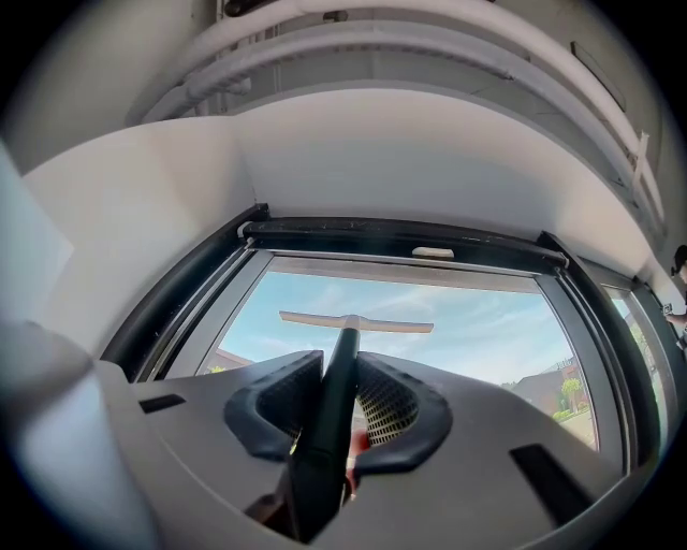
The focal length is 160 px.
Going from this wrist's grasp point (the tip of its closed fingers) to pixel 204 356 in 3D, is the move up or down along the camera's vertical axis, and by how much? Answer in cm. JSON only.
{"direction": "down", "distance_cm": 9.3}

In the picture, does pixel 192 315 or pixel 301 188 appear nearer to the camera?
pixel 192 315

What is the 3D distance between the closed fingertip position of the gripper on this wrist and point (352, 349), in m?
0.021

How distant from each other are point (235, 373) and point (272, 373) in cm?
1.8

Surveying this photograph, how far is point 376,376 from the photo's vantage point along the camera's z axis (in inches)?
3.23

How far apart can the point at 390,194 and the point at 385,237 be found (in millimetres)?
156

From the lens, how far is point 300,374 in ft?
0.251

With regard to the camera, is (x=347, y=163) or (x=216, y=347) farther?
(x=347, y=163)

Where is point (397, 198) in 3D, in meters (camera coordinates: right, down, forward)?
(0.139, -0.182, 0.367)

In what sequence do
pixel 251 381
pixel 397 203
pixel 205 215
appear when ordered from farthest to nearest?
pixel 397 203 > pixel 205 215 > pixel 251 381

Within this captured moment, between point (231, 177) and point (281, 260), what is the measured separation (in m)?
0.254

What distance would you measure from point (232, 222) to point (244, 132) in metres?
0.240

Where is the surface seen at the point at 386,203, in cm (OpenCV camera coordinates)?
(11.5, -17.3, 38.2)

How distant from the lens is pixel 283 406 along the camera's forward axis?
0.210 ft

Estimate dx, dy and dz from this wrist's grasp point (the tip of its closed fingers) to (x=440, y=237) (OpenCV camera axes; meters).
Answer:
(0.191, -0.116, 0.163)

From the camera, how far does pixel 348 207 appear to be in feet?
1.342

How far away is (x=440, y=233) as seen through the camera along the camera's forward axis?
0.911ft

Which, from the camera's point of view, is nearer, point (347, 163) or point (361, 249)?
point (361, 249)

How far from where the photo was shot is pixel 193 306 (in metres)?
0.206

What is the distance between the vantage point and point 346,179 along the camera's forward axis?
36.1cm

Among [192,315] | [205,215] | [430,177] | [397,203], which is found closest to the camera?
[192,315]

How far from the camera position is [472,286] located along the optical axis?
330 millimetres

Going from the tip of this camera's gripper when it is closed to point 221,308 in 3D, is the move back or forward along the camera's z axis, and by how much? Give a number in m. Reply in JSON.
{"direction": "forward", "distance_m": 0.154}

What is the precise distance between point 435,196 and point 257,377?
1.483 feet

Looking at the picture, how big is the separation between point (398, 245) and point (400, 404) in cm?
25.7

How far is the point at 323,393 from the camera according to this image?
85 millimetres

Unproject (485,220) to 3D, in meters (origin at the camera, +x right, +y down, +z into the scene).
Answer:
(0.392, -0.140, 0.343)
